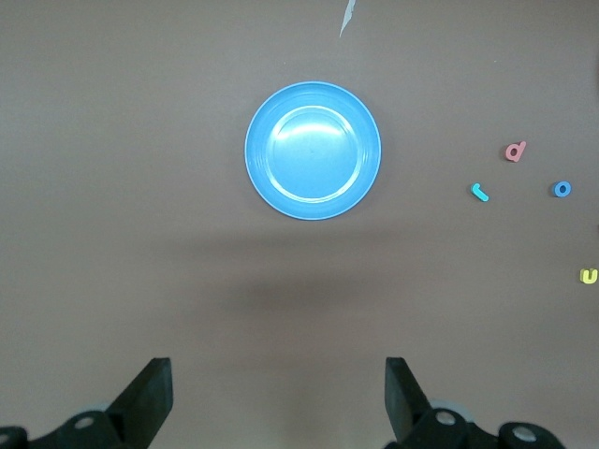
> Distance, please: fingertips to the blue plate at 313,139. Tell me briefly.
The separation between the fingertips and the blue plate at 313,139 measures 42.2 cm.
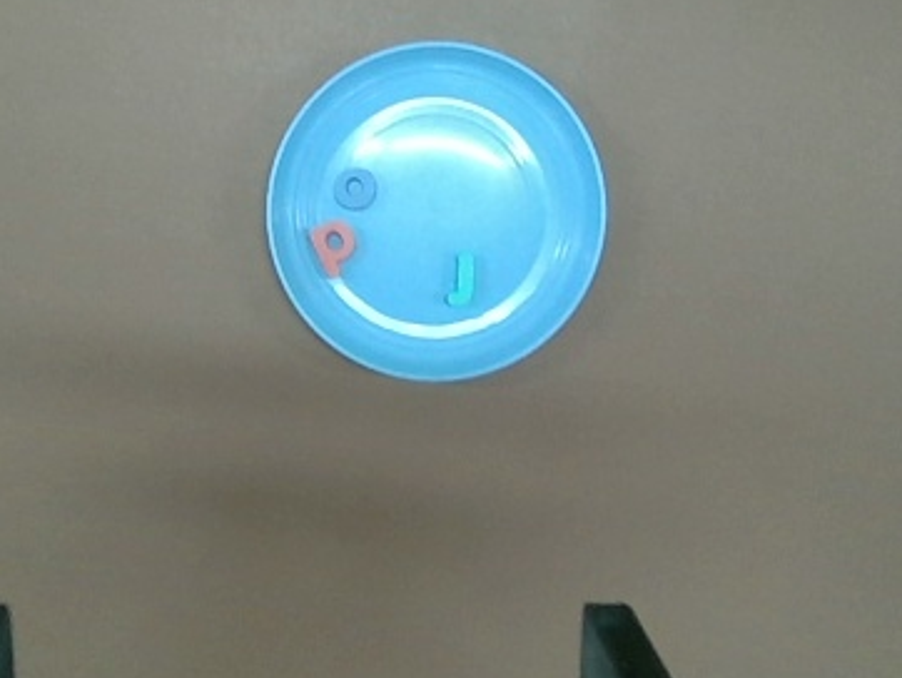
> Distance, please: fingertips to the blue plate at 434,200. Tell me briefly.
The separation between the fingertips and the blue plate at 434,200 measures 42.9 cm.
